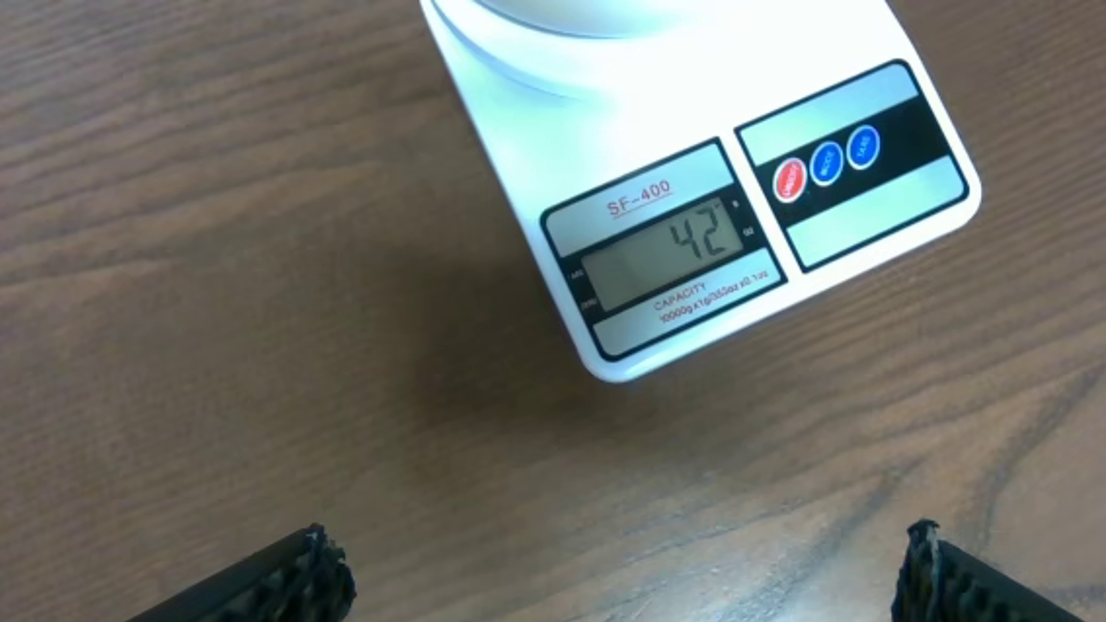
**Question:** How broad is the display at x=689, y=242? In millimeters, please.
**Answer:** About 20 mm

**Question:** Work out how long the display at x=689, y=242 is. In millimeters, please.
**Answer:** About 51 mm

